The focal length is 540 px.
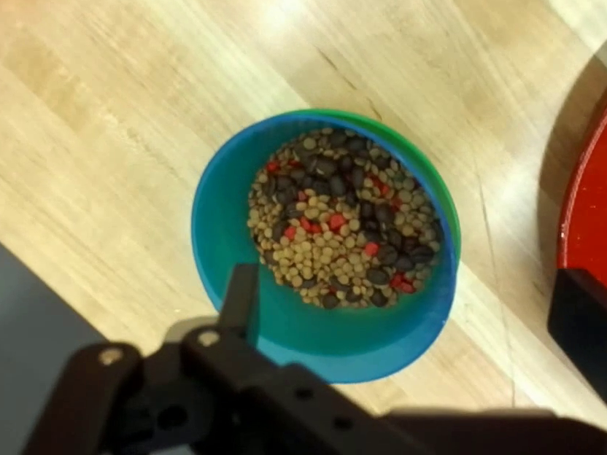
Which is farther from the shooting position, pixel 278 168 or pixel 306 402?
pixel 278 168

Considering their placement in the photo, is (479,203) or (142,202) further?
(142,202)

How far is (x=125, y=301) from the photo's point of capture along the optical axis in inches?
13.38

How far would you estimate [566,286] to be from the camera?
5.90 inches

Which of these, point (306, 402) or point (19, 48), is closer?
point (306, 402)

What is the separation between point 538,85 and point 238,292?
0.597 ft

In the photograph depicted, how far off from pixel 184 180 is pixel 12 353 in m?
1.963

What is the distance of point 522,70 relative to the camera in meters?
0.241

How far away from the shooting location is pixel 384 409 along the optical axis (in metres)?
0.328

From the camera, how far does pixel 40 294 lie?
1.792m

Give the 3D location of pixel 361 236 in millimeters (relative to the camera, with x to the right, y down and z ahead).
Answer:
(30, 5, 278)

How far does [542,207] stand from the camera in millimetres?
261

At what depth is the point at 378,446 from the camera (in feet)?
0.249

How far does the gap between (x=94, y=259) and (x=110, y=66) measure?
119mm

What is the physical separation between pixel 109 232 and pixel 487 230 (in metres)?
0.216

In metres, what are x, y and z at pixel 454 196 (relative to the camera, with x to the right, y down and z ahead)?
(0.076, -0.016, 0.269)

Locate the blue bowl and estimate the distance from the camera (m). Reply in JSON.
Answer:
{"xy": [337, 340], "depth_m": 0.276}

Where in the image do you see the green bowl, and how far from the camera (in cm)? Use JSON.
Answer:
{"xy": [410, 150], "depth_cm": 23.9}

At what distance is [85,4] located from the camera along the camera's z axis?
0.273 meters
